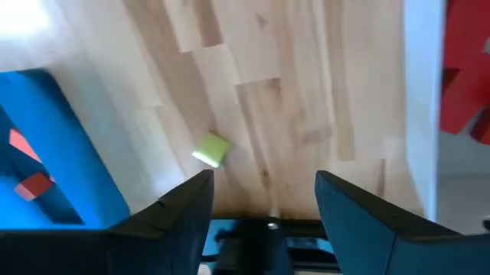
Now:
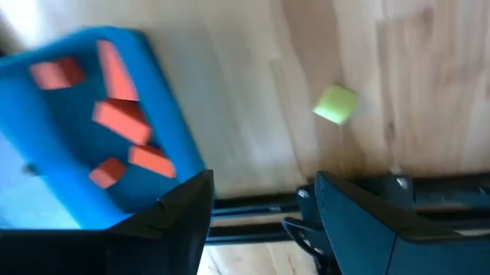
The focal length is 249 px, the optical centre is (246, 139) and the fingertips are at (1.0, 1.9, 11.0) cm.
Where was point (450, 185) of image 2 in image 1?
[317, 230]
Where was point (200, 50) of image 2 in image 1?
[98, 92]
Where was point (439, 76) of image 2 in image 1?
[296, 136]
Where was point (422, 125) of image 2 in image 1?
[291, 174]
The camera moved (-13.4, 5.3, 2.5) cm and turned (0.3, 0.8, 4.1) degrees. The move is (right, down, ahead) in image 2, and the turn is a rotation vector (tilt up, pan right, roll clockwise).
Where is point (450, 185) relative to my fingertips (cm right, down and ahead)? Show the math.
Same point in image 1: (317, 230)
Lens distortion: small
Without the rotation = (317, 230) rotated by (-0.3, -0.8, -4.1) degrees = (320, 226)
Disparity in x = 320 - 450 = -130 px
Pixels from centre = 320 - 246 = 74 px
Depth = (focal length × move right - pixels from centre × move ahead) / disparity = (249 × (-13.4) - 74 × 2.5) / (-130) = (-3336.6 - 185) / (-130) = -3521.6 / (-130) = 27.1 cm
Right of the camera ≈ 22.5 cm
Down from the camera ≈ 5.0 cm
Offset = (right, down, depth) - fingertips = (22.5, 5.0, 27.1) - (1.0, 1.9, 11.0) = (21.5, 3.1, 16.1) cm
Between the fingers? no
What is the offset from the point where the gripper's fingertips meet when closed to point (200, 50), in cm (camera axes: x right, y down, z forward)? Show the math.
Same point in image 1: (98, 92)
Lens distortion: small
Without the rotation = (98, 92) rotated by (-0.3, -0.8, -4.1) degrees = (90, 104)
Disparity in x = 90 - 200 = -110 px
Pixels from centre = 90 - 246 = -156 px
Depth = (focal length × move right - pixels from centre × move ahead) / disparity = (249 × (-13.4) - (-156) × 2.5) / (-110) = (-3336.6 - (-390)) / (-110) = -2946.6 / (-110) = 26.8 cm
Right of the camera = (x - centre x) × depth / focal length = (200 - 246) × 26.8 / 249 = -5.0 cm
Down from the camera = (y - centre y) × depth / focal length = (50 - 139) × 26.8 / 249 = -9.6 cm
Offset = (right, down, depth) - fingertips = (-5.0, -9.6, 26.8) - (1.0, 1.9, 11.0) = (-6.0, -11.5, 15.8) cm
Between the fingers? no
